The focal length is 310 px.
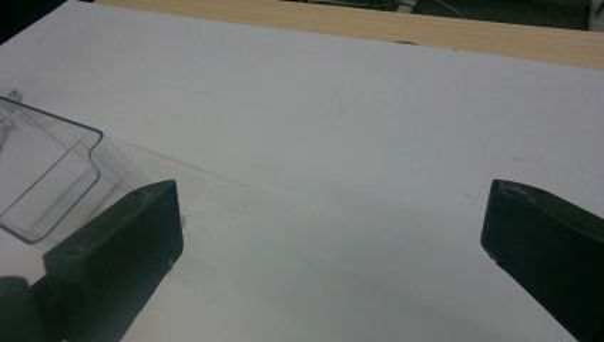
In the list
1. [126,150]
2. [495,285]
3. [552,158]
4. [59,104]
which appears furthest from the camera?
[59,104]

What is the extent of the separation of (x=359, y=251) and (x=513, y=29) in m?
0.325

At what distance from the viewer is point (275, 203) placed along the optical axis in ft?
0.785

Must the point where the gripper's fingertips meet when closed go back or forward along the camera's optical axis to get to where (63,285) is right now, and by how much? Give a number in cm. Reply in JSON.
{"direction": "back", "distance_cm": 5.9}

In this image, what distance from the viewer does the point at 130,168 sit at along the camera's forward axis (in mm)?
281

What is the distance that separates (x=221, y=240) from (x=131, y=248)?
0.551 ft

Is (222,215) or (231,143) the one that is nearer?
(222,215)

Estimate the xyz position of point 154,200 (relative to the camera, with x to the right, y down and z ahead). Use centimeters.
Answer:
(-3.5, 0.7, 7.3)

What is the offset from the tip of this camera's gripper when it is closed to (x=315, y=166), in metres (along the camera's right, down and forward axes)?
(0.003, -0.010, 0.142)

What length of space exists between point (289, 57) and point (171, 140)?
15.4 cm

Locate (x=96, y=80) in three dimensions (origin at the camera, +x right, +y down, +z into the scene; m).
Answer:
(-0.246, -0.108, 0.368)

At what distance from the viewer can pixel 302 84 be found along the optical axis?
312 mm

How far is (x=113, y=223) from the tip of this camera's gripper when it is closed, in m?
0.068

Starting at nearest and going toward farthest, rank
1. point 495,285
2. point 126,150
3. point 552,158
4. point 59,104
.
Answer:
point 495,285
point 552,158
point 126,150
point 59,104

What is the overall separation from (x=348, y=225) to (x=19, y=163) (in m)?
0.327

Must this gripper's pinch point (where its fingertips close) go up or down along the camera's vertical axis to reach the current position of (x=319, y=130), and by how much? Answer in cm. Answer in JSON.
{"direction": "up", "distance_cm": 4.2}

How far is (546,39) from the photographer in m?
0.332

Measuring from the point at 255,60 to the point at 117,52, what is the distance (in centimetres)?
19.8

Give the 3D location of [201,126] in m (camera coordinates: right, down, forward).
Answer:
(-0.096, -0.043, 0.299)

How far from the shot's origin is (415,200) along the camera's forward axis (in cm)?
22.5

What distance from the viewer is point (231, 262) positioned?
0.217 metres

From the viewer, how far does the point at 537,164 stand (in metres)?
0.227

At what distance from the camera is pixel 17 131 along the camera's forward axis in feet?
1.093

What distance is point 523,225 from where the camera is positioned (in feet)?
0.240

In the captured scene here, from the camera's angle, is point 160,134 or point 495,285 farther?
point 160,134

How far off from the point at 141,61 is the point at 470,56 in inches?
14.58

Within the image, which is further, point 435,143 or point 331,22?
point 331,22
